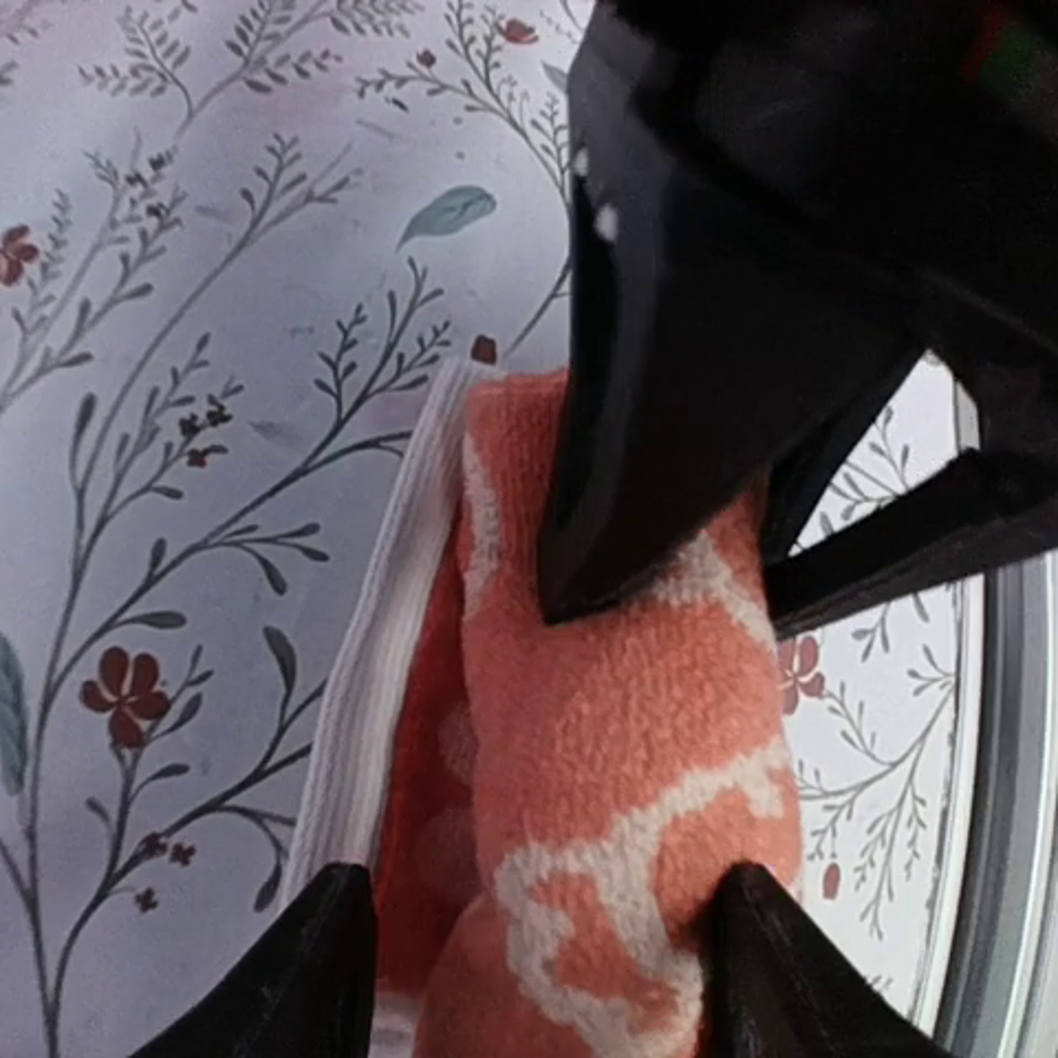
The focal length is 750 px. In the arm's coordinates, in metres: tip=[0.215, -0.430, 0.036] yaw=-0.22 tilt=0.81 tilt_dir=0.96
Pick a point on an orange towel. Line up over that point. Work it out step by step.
Orange towel: at (587, 765)
Spot straight below the gripper: (543, 898)
Error right in the image ≈ 0.001 m
Error up in the image ≈ 0.019 m
Image right, in the arm's axes = (cos(yaw), sin(yaw)) = (cos(-0.22), sin(-0.22)) = (0.976, -0.218)
Image up, in the arm's axes = (-sin(yaw), cos(yaw)) = (0.218, 0.976)
Move = error right · image right + error up · image up = 0.001 · (0.976, -0.218) + 0.019 · (0.218, 0.976) = (0.005, 0.018) m
Goal = tip + move = (0.215, -0.430) + (0.005, 0.018) = (0.220, -0.412) m
Distance to move = √(0.005² + 0.018²) = 0.019 m
Lined up before moving (within 0.02 m)? 0.019 < 0.02, so yes
